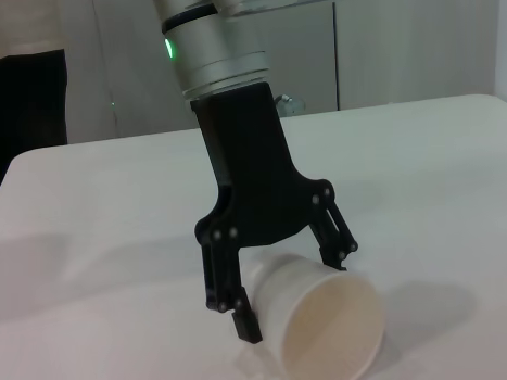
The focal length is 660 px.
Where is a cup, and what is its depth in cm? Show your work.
Location: (313, 316)
Endpoints: (257, 316), (384, 316)
Span in pixels = 384 - 257 = 127 px
True span: about 8.3 cm
Distance from the camera = focal length * true span / span in pixels = 660 * 8.3 / 127 = 43.1 cm
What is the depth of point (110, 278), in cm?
54.5
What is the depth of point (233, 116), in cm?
38.2
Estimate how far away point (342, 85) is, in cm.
191.6
